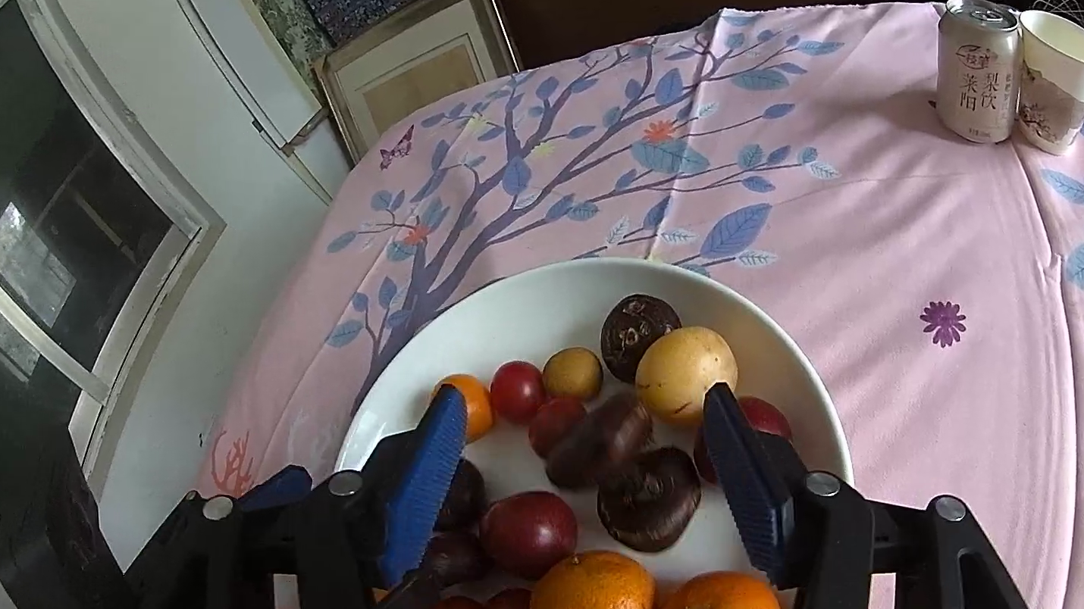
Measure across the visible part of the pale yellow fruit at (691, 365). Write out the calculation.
Physical span ≈ 4.3 cm
Edge pixels: (647, 410), (722, 336)
Span in pixels = √((722 − 647)² + (410 − 336)²) = 105 px
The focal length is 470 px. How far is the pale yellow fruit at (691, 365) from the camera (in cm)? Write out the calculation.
Depth = focal length × physical span ÷ span in pixels = 470 × 4.3 ÷ 105 = 19.2 cm
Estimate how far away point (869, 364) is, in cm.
18.8
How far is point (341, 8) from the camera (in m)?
1.130
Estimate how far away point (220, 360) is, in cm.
93.1
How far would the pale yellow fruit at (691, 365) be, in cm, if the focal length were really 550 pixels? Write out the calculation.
Depth = focal length × physical span ÷ span in pixels = 550 × 4.3 ÷ 105 = 22.5 cm
